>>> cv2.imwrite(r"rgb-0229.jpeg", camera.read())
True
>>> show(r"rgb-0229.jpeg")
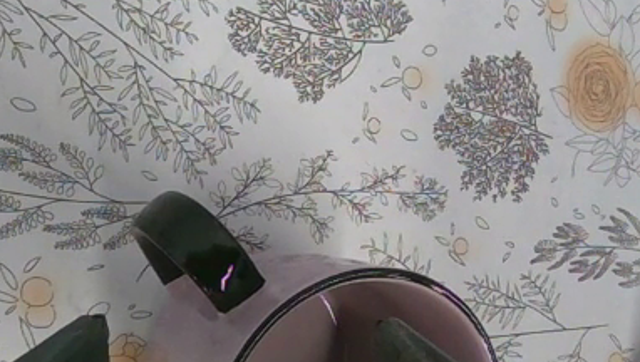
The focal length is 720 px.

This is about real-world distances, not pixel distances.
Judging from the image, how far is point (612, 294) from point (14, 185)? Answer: approximately 0.268 m
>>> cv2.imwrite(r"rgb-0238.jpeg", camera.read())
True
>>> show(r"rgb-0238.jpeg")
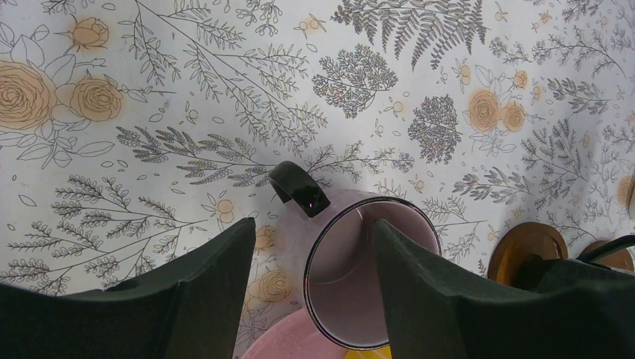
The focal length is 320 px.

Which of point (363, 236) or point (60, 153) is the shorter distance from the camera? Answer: point (60, 153)
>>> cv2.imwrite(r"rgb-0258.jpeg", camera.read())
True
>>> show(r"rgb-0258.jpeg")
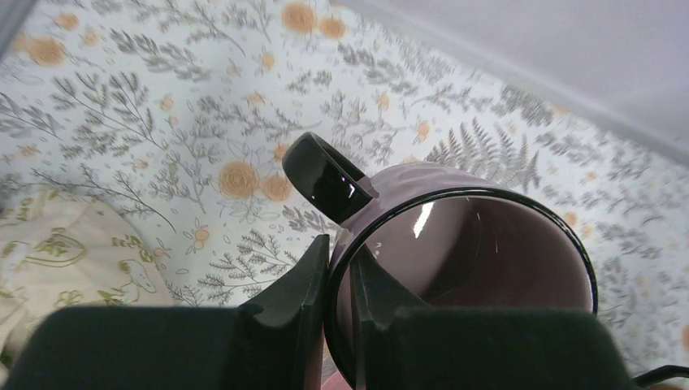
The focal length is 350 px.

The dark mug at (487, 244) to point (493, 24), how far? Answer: approximately 0.348 m
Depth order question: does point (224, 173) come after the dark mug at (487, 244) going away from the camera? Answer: yes
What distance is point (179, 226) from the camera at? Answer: approximately 0.342 m
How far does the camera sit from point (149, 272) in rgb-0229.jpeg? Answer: approximately 0.245 m
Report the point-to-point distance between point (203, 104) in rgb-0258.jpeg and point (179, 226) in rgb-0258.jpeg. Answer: approximately 0.129 m
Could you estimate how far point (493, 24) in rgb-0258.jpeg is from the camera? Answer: approximately 0.401 m
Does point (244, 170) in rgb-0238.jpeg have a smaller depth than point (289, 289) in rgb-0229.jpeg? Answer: no
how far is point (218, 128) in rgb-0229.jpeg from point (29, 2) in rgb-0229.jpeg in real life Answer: approximately 0.075 m
